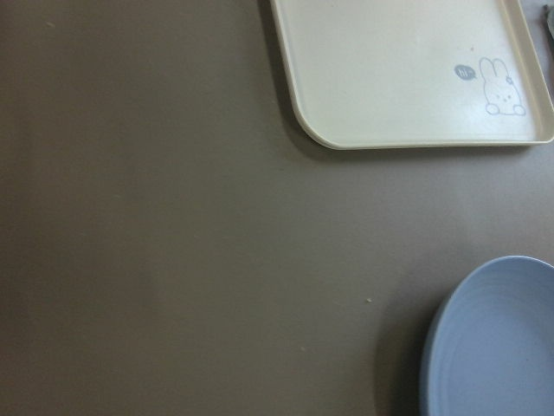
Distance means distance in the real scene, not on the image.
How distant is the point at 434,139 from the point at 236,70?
0.599 ft

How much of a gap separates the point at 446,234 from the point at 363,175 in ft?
0.298

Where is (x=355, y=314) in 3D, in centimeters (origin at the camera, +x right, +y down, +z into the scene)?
(5.6, 7.4, 28.9)

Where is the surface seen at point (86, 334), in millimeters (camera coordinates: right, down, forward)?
(-105, 68, 221)

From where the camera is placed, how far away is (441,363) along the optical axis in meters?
0.295

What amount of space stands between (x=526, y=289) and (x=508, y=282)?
0.024 meters

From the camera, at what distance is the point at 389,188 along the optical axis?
0.328 meters

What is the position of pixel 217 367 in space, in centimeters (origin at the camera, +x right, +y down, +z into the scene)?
(-3.6, 9.5, 24.4)

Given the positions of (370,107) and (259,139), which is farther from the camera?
(370,107)

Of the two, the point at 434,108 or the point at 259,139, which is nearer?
the point at 259,139

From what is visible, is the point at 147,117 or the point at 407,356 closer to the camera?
the point at 147,117

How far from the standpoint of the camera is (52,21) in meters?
0.251

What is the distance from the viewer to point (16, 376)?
8.06 inches

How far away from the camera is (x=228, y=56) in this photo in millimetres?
295

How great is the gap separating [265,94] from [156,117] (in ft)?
0.274

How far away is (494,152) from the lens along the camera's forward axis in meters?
0.389

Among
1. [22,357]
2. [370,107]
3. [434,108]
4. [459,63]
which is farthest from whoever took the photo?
[459,63]

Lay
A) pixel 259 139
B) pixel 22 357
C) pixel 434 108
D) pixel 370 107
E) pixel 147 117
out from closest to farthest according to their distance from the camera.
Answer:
1. pixel 22 357
2. pixel 147 117
3. pixel 259 139
4. pixel 370 107
5. pixel 434 108

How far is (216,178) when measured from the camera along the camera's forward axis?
27.1cm

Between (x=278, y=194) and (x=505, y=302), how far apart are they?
21.7 cm

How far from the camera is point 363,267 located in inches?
11.82

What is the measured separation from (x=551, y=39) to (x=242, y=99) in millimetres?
417

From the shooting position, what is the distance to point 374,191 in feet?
1.052
